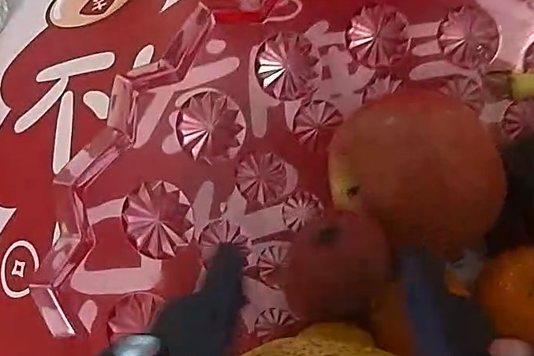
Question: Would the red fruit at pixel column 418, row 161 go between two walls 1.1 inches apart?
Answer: no

